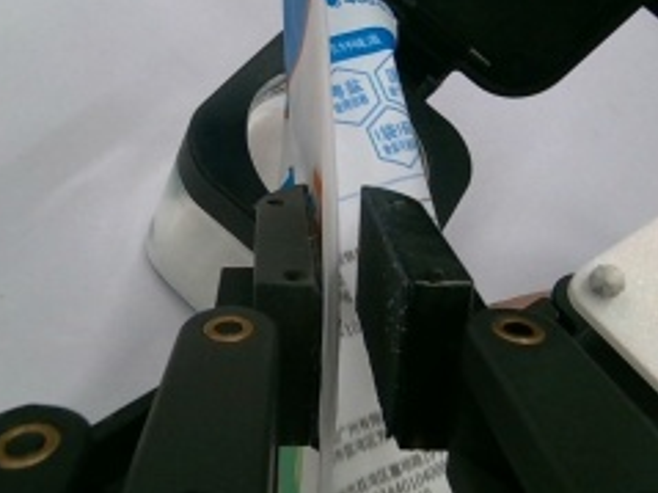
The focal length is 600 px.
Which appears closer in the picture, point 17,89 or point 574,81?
point 17,89

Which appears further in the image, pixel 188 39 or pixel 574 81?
pixel 574 81

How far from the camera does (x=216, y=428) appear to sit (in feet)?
0.186

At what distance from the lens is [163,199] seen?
0.185 m

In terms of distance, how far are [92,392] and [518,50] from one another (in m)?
0.172

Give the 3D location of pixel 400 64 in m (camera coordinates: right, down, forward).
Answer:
(0.023, -0.060, 0.196)

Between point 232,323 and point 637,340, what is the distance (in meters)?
0.067

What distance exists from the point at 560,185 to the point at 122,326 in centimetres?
23.7

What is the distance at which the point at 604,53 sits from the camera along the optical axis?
393 mm

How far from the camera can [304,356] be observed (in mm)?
81

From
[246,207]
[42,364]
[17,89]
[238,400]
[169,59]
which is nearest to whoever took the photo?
[238,400]

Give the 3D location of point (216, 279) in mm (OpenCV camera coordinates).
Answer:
(-36, 10, 188)

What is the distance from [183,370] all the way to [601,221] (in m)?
0.309

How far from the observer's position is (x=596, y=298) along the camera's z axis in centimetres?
10.4

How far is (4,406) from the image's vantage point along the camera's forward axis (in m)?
0.180

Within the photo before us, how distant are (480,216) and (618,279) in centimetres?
19.5

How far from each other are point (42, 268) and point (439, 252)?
16.2 cm

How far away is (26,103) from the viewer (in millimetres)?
220

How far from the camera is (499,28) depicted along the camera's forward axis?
0.588 ft

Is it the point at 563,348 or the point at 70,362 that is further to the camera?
the point at 70,362

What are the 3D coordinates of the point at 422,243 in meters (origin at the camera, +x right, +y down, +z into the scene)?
(0.013, 0.000, 0.088)

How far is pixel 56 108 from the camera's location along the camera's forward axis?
225 mm

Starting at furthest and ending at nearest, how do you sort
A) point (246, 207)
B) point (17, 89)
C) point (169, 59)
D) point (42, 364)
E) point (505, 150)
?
point (505, 150), point (169, 59), point (17, 89), point (42, 364), point (246, 207)
